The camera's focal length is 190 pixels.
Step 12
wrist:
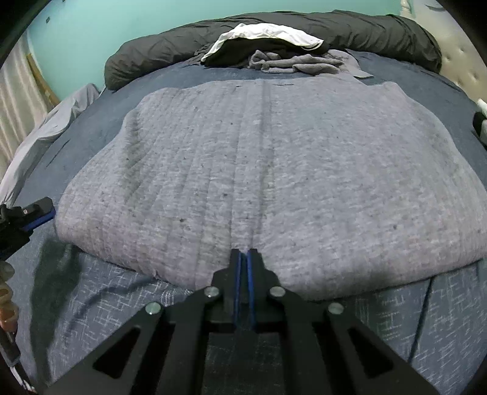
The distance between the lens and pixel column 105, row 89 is 773 millimeters.
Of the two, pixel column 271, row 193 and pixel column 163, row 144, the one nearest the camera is pixel column 271, row 193.
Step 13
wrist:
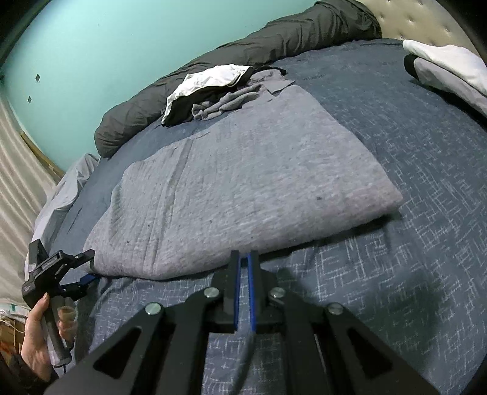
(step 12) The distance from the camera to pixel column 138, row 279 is 121 millimeters.
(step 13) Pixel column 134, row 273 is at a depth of 198 millimeters.
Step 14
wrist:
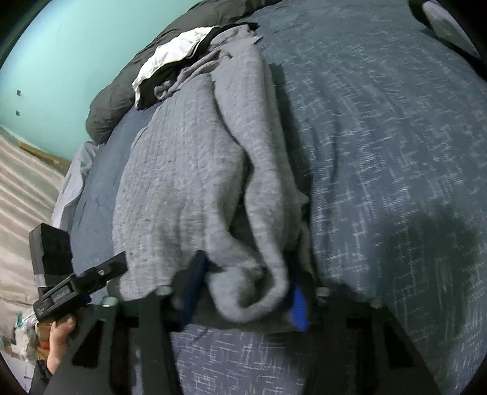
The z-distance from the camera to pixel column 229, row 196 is 106 millimeters.
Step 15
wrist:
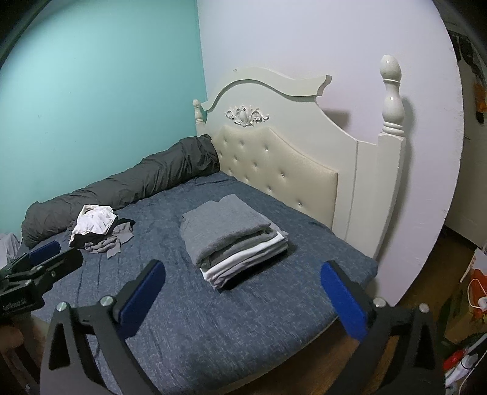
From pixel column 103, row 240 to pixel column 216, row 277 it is 679 millimeters.
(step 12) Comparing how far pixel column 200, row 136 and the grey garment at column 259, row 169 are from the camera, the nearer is the grey garment at column 259, row 169.
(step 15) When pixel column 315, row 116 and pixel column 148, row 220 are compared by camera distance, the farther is pixel column 148, row 220.
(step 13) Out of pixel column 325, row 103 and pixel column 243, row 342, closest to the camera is pixel column 243, row 342.
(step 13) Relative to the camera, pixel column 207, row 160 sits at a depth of 280 millimeters.
